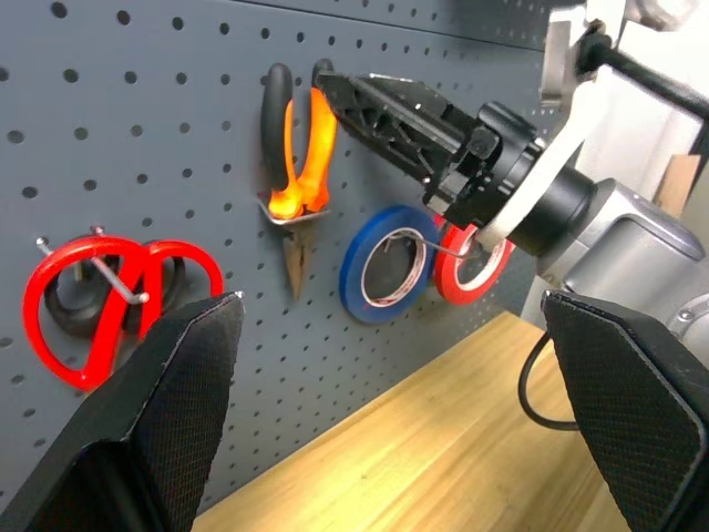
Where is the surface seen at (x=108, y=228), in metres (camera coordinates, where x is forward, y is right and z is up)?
(0.230, -0.130, 0.021)

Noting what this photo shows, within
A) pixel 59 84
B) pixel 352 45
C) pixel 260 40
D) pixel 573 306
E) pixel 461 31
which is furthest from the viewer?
pixel 461 31

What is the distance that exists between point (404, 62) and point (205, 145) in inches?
6.72

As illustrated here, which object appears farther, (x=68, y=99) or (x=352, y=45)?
(x=352, y=45)

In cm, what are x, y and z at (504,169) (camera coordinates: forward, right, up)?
(18.0, 6.4, 4.2)

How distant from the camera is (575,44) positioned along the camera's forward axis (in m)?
0.156

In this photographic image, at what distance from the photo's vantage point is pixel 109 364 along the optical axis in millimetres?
233

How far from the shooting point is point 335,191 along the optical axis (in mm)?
329

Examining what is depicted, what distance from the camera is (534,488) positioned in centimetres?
42.5

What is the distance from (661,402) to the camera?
6.5cm

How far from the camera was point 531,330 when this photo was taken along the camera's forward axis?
2.151 feet

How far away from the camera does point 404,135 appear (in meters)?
0.201

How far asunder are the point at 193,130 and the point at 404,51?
178mm

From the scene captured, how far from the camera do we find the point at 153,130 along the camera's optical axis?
0.743ft

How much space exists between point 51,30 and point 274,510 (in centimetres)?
37.4

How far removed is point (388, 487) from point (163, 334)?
39.1cm

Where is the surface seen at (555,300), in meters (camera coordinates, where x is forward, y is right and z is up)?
(0.100, 0.048, -0.008)

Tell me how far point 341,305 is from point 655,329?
334 millimetres

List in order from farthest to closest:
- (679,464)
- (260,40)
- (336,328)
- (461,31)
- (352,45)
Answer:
1. (336,328)
2. (461,31)
3. (352,45)
4. (260,40)
5. (679,464)

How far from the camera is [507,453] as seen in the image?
45.6 centimetres

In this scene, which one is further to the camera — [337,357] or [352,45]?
[337,357]

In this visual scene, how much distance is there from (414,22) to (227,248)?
0.706 feet

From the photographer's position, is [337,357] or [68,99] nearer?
[68,99]
